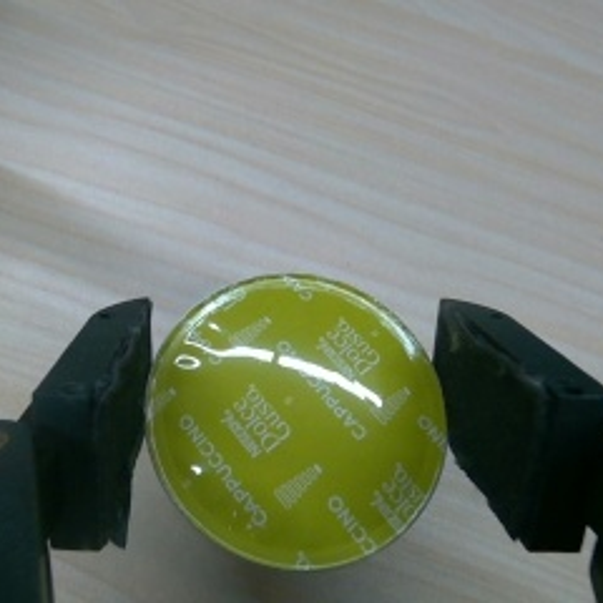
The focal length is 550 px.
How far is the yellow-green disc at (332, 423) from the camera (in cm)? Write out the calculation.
True span: about 4.7 cm
Endpoints: (149, 423), (443, 423)
Apparent span = 443 - 149 = 294 px
Distance = focal length * true span / apparent span = 550 * 4.7 / 294 = 8.8 cm
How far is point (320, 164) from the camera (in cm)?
19.3
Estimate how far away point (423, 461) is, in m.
0.09
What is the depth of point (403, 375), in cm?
8.8
